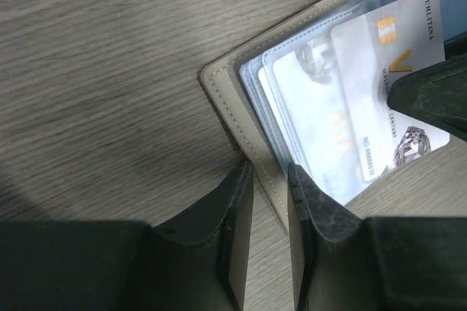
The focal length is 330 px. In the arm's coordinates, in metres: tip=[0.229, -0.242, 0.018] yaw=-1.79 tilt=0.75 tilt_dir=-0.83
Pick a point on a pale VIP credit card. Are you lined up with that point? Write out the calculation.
Pale VIP credit card: at (387, 43)
Going straight down, the gripper lands at: (261, 165)
Error right in the picture ≈ 0.059 m
Error up in the picture ≈ 0.055 m
Picture right, in the arm's axes = (cos(yaw), sin(yaw)) = (cos(-1.79), sin(-1.79)) = (-0.217, -0.976)
Picture up, in the arm's axes = (-sin(yaw), cos(yaw)) = (0.976, -0.217)
Move = error right × picture right + error up × picture up = 0.059 × (-0.217, -0.976) + 0.055 × (0.976, -0.217) = (0.041, -0.070) m
New position = tip + move = (0.229, -0.242) + (0.041, -0.070) = (0.270, -0.312) m
Distance to move = √(0.041² + (-0.070)²) = 0.081 m
Lined up (within 0.02 m)? 0.081 ≥ 0.02, so no
